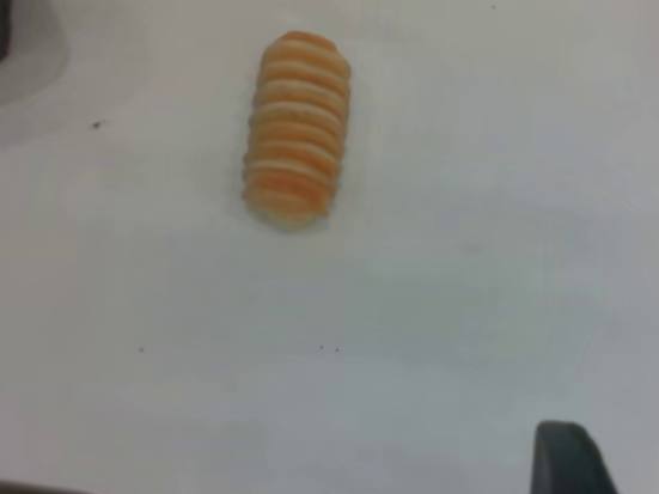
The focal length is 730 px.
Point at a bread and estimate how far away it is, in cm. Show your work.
Location: (299, 122)
Edge pixels: (250, 123), (345, 136)
Apparent span = sqrt((345 - 250)^2 + (136 - 123)^2) = 96 px
Real span: about 6.3 cm
Distance = focal length * real span / apparent span = 730 * 6.3 / 96 = 47.9 cm
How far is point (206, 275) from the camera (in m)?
0.464
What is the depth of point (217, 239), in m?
0.476
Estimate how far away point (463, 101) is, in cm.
54.0
